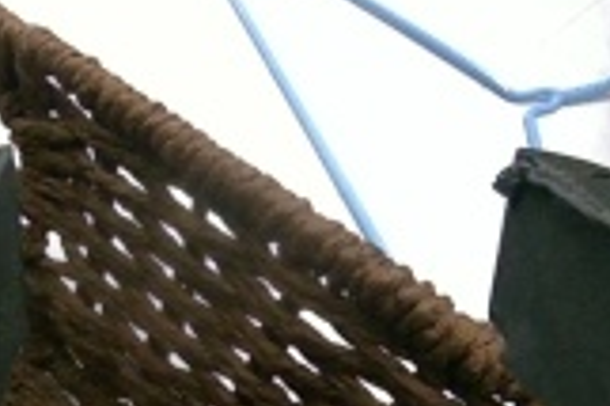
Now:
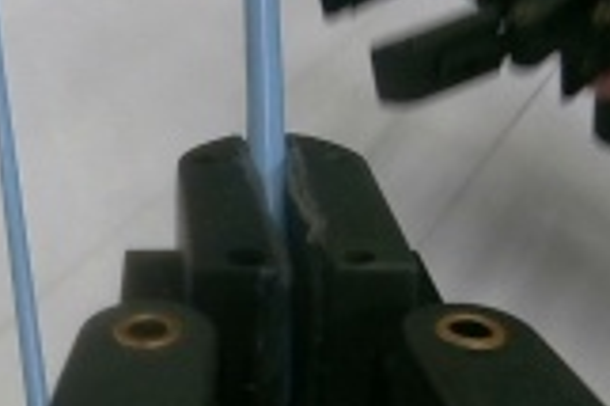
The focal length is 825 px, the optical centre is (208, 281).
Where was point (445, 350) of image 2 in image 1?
on the gripper
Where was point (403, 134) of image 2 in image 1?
out of view
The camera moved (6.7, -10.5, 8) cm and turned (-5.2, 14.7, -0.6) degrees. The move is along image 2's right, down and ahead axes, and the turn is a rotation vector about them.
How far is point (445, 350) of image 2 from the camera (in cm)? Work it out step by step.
Same point in image 1: it moves with the camera, so can't triangulate
Depth by eye: about 7.6 cm
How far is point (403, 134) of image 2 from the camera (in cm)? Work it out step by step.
Same point in image 1: out of view, so can't triangulate
Depth by eye: about 38.5 cm
